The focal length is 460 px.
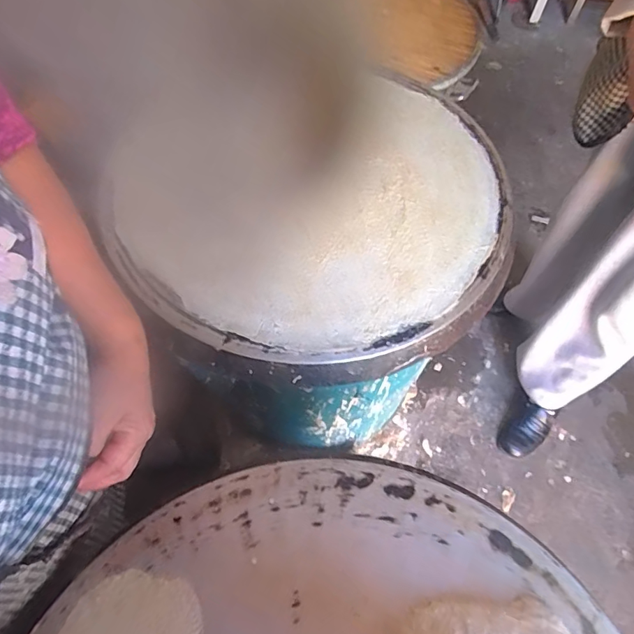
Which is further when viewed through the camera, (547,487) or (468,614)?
(547,487)

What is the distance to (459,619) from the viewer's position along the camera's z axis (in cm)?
42.1

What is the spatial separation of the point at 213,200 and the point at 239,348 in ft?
0.88

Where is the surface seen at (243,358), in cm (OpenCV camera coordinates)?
(-9.4, 5.3, 58.9)

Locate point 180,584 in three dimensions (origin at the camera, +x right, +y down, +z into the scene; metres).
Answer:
(-0.134, 0.261, 0.445)

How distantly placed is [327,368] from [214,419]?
70.7 centimetres

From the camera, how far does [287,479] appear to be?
495 mm

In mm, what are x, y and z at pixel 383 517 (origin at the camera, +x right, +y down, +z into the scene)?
(70, 209, 479)

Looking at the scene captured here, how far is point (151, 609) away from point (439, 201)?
634 mm

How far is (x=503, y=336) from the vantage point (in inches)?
56.21

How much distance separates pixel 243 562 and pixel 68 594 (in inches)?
6.67

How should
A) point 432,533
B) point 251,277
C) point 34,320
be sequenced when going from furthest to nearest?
point 251,277 → point 432,533 → point 34,320

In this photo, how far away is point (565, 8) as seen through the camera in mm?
2198

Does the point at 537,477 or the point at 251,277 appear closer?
the point at 251,277

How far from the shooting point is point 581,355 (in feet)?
3.58

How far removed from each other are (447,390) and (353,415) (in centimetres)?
53.4

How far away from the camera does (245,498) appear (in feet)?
1.59

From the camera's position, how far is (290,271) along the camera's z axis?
641mm

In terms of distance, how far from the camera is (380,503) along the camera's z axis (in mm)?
486

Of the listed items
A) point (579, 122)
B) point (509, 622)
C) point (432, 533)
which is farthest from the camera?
point (579, 122)

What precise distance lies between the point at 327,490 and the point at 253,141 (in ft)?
1.88

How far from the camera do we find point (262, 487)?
1.613 feet

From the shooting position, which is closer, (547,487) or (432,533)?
(432,533)
